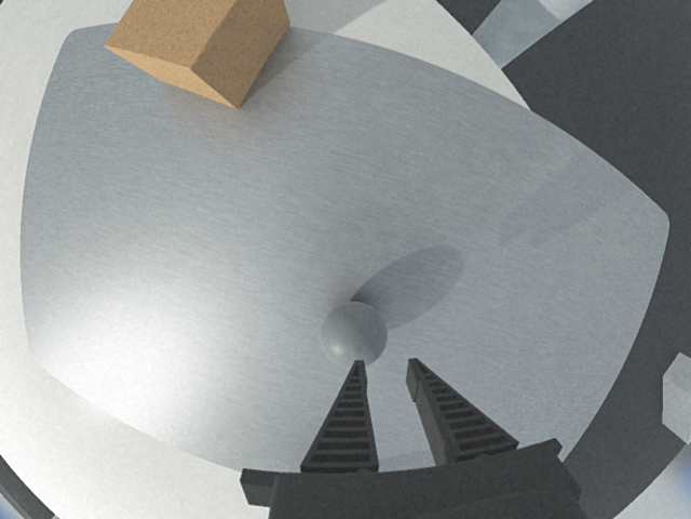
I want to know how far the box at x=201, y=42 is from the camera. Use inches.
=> Its depth is about 3.9 inches.
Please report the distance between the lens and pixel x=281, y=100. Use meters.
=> It's 0.167 meters away.
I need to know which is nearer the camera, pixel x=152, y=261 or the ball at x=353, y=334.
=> The ball at x=353, y=334.
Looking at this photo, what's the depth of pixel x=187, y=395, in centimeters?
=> It's about 20.5 centimeters away.
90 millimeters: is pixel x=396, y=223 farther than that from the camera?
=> Yes
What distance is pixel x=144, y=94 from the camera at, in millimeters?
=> 162 millimeters, roughly.
